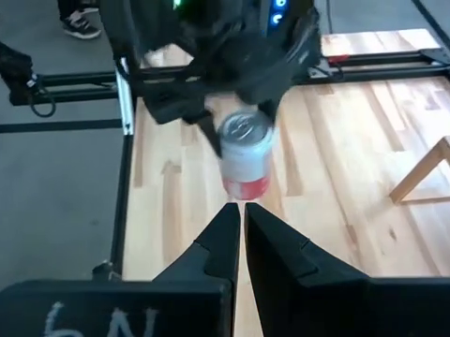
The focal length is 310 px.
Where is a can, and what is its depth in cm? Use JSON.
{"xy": [245, 132], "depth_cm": 33.8}
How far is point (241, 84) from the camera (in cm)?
25.2
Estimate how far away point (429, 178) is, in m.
0.564
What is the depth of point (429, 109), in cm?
65.9
